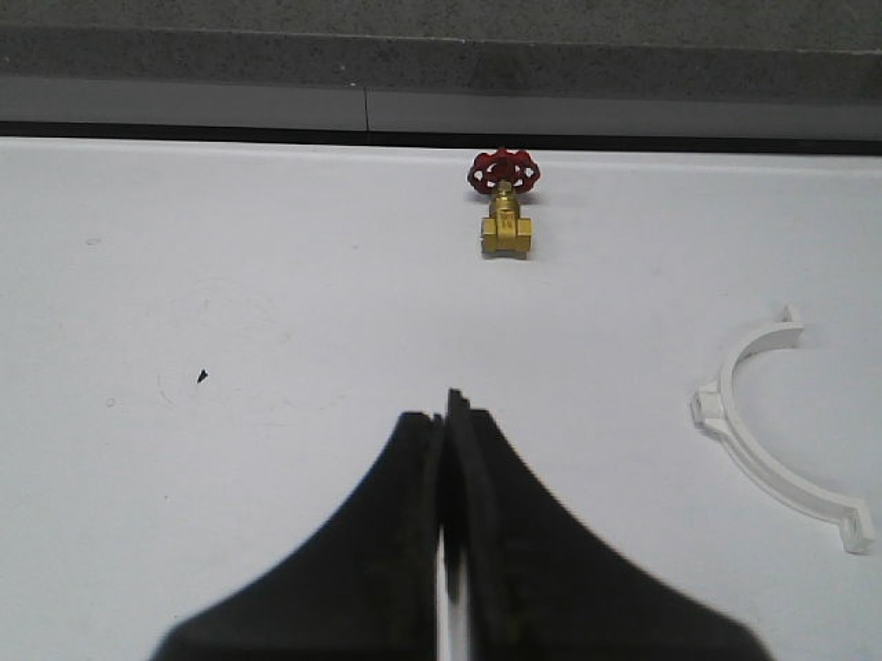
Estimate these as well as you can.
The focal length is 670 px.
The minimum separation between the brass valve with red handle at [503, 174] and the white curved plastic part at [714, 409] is 14.2 cm.
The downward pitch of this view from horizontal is 52 deg.
